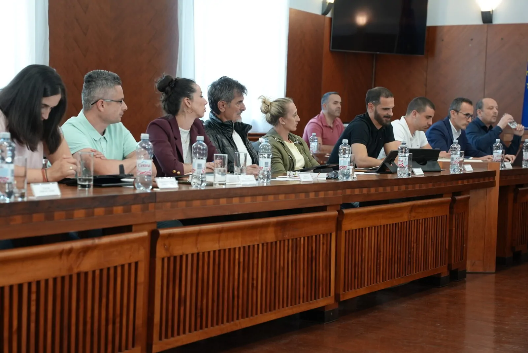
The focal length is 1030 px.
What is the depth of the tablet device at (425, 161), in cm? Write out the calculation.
Edges: (409, 151), (440, 151)
True size ≈ 21.0 cm
Apparent size = 440 - 409 = 31 px
Distance from the camera = focal length * true size / apparent size = 1030 * 21.0 / 31 = 697.7 cm
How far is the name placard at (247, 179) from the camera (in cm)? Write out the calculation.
Edges: (239, 180), (256, 180)
True size ≈ 7.8 cm
Apparent size = 256 - 239 = 17 px
Distance from the camera = focal length * true size / apparent size = 1030 * 7.8 / 17 = 472.6 cm
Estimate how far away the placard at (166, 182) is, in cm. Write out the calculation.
Edges: (156, 183), (177, 182)
True size ≈ 8.8 cm
Apparent size = sqrt((177 - 156)^2 + (183 - 182)^2) = 21 px
Distance from the camera = focal length * true size / apparent size = 1030 * 8.8 / 21 = 431.6 cm
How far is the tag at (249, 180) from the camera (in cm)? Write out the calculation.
Edges: (239, 179), (255, 180)
True size ≈ 7.7 cm
Apparent size = sqrt((255 - 239)^2 + (180 - 179)^2) = 16 px
Distance from the camera = focal length * true size / apparent size = 1030 * 7.7 / 16 = 495.7 cm
